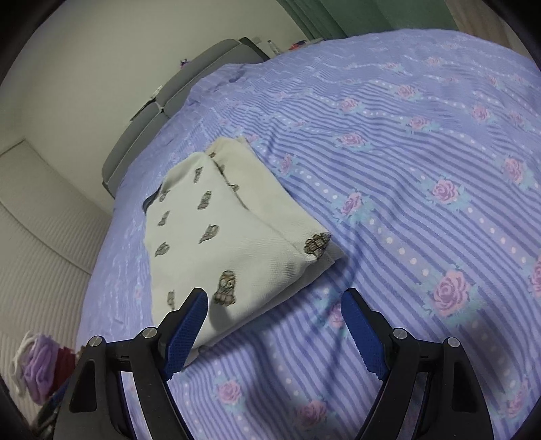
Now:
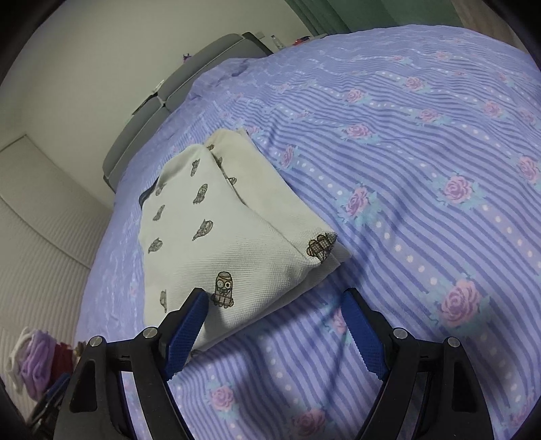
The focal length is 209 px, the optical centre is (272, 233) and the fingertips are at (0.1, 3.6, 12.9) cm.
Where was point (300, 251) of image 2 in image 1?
[298, 250]
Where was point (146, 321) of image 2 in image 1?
[152, 323]
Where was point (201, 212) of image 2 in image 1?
[205, 217]
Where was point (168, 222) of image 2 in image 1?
[172, 227]
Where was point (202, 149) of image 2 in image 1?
[204, 157]
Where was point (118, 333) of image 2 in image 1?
[123, 336]
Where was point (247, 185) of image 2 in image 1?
[248, 191]
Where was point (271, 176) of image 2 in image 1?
[270, 182]
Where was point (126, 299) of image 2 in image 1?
[131, 302]
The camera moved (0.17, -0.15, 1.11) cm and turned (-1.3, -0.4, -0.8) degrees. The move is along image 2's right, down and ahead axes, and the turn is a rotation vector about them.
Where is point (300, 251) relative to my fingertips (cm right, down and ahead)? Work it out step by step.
Same point in image 1: (298, 250)
Lens distortion: small
Without the rotation = (298, 250) rotated by (1.3, 0.4, 0.8) degrees = (299, 246)
Parallax in y = 246 - 251 = -5 px, too small to triangulate
Depth ≈ 10.0 cm
Right of the camera = (x - centre x) · depth / focal length = (300 - 272) · 10.0 / 209 = 1.3 cm
Down from the camera = (y - centre y) · depth / focal length = (251 - 233) · 10.0 / 209 = 0.9 cm
Offset = (right, down, depth) - fingertips = (1.3, 0.9, 10.0) - (0.1, 3.6, 12.9) = (1.2, -2.7, -2.9) cm
Between the fingers? no
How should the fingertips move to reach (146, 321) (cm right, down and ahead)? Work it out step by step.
Same point in image 1: (152, 323)
Lens distortion: too large to triangulate
Depth ≈ 14.0 cm
Right of the camera ≈ -10.5 cm
Down from the camera ≈ 7.4 cm
Offset = (right, down, depth) - fingertips = (-10.5, 7.4, 14.0) - (0.1, 3.6, 12.9) = (-10.6, 3.8, 1.1) cm
Between the fingers? no
